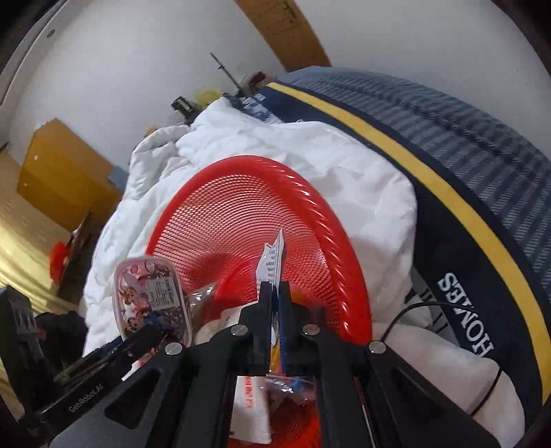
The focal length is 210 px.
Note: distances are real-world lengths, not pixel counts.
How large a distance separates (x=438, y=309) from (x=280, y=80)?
1.295 m

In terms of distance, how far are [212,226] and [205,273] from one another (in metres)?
0.085

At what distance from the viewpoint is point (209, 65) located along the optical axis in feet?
5.133

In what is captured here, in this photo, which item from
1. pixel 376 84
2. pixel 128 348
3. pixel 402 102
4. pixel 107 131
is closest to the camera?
pixel 128 348

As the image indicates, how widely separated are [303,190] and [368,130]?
17.90 inches

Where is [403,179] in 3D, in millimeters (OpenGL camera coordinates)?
(223, 91, -311)

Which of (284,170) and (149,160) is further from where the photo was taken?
(149,160)

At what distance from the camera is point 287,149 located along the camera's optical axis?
18.43 inches

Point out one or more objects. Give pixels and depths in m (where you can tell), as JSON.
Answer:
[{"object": "black cable", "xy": [400, 315]}, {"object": "red mesh basket", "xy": [310, 193]}, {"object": "flat silver-white sachet", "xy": [274, 261], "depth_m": 0.132}, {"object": "pouch", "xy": [151, 303]}]

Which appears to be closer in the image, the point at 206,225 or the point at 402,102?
the point at 206,225

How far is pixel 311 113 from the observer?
2.052 ft

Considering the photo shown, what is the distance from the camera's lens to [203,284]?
12.20 inches

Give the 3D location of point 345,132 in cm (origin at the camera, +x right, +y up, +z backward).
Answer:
(18.6, 26.1, -49.0)

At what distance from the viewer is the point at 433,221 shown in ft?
0.915

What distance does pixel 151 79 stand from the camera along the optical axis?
144.8 centimetres

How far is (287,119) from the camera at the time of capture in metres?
0.679

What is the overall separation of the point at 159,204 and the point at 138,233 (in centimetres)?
12.3

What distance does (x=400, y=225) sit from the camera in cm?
23.8
